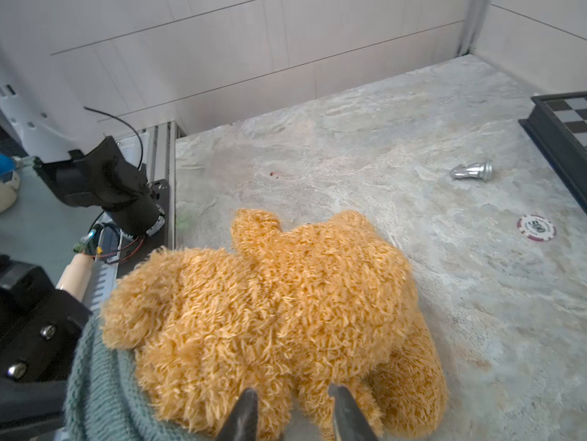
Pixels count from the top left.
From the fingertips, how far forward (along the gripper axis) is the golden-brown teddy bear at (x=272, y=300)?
Approx. 65 millimeters

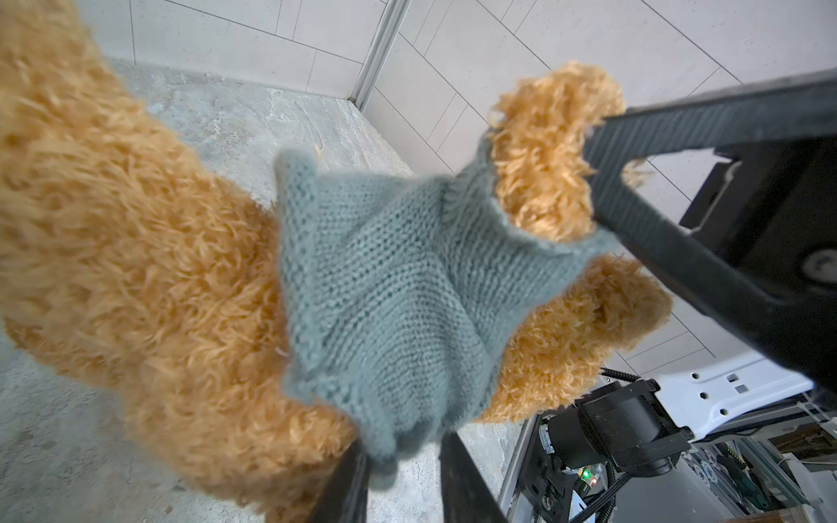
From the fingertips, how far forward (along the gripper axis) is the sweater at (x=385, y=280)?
Approx. 10 millimeters

